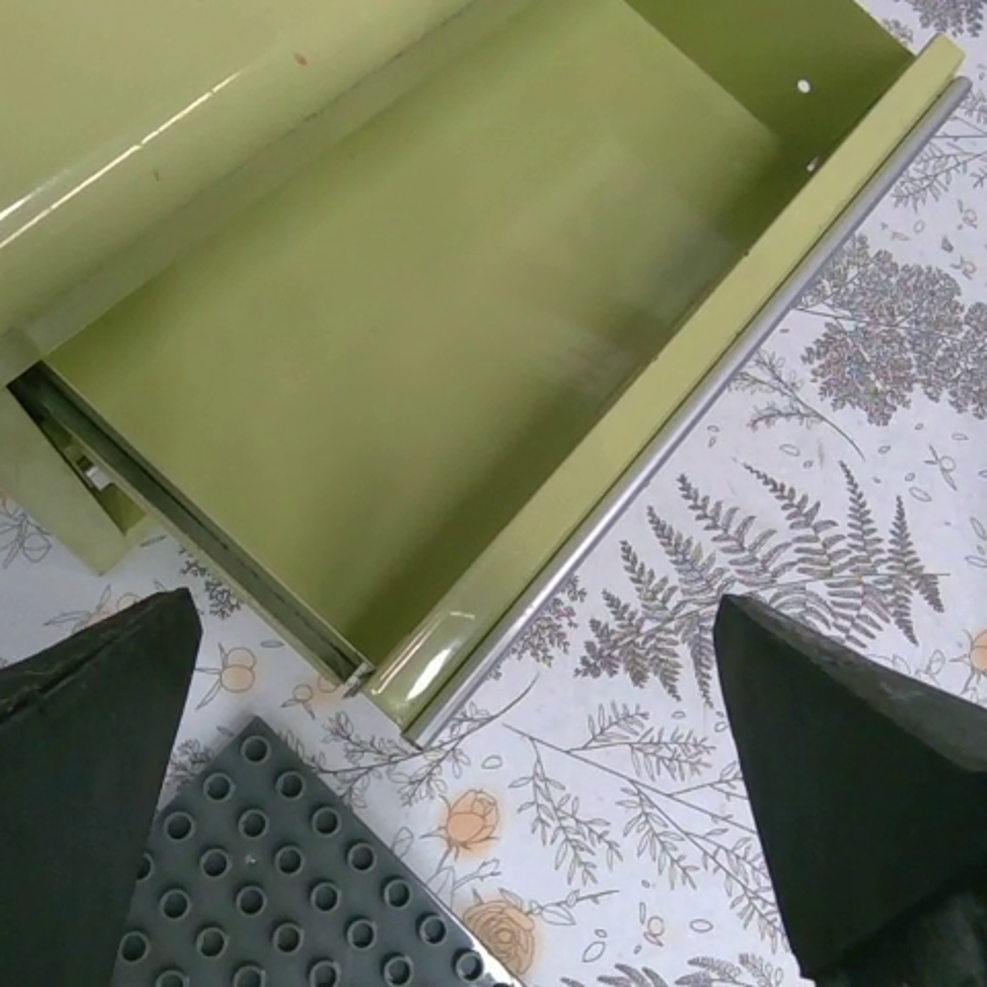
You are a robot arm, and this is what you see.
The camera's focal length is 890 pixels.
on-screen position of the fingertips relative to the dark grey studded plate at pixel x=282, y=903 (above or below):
above
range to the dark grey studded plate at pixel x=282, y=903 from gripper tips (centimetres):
17.4
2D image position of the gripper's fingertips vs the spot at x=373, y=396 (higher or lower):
lower
